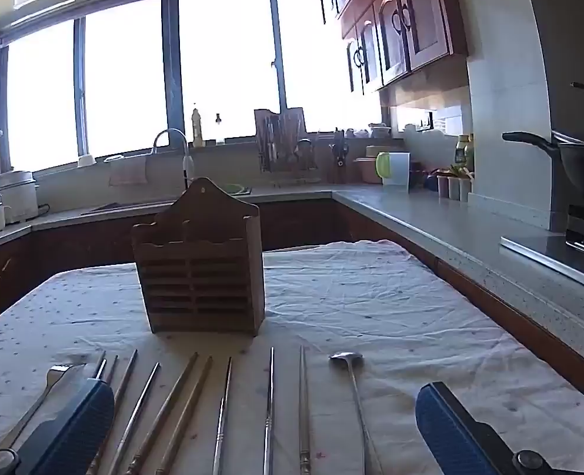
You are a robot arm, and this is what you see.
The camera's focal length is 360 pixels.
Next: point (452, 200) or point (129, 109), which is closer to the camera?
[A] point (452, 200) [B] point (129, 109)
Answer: A
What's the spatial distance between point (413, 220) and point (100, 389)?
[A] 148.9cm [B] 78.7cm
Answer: B
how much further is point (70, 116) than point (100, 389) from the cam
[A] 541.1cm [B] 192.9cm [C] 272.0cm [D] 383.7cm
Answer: B
